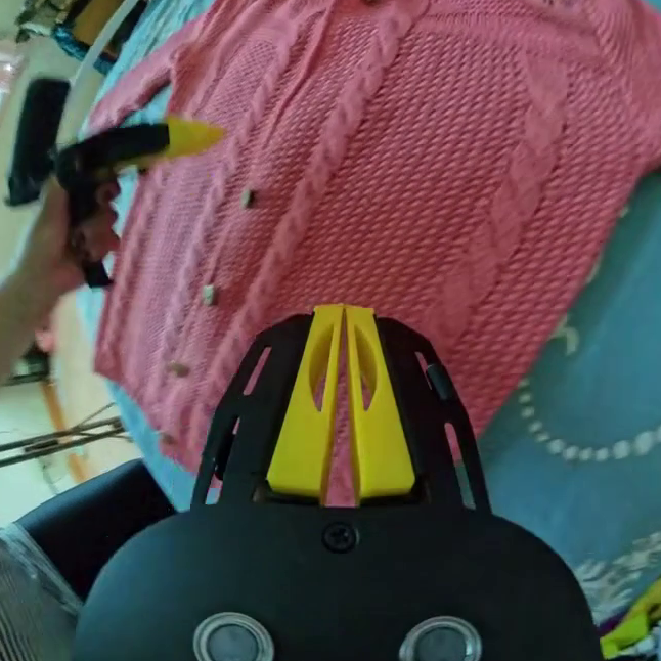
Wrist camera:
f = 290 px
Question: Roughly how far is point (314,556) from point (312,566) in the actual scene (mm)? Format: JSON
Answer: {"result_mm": 2}

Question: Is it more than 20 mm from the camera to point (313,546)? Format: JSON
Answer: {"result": true}

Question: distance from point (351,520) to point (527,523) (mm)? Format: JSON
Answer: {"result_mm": 246}

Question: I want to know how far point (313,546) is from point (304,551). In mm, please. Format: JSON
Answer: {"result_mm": 2}

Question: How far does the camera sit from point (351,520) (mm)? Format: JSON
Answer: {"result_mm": 49}

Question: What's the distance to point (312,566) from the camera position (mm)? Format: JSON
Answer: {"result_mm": 42}

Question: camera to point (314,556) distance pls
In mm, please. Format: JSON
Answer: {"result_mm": 44}

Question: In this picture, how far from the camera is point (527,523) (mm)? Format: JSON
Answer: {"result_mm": 179}

